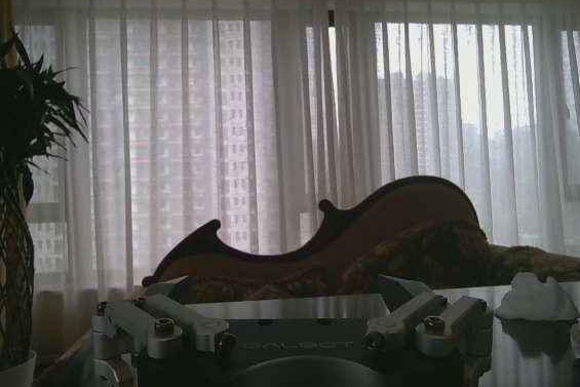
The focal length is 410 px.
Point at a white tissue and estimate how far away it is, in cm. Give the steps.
Location: (535, 300)
Edge pixels: (535, 276), (535, 320)
Apparent span = 320 - 276 = 44 px
Physical span ≈ 6.2 cm
Distance = focal length × physical span / apparent span = 410 × 6.2 / 44 = 57.8 cm
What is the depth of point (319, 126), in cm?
260.2
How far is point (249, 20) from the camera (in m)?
2.565
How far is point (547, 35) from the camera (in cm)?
278.8
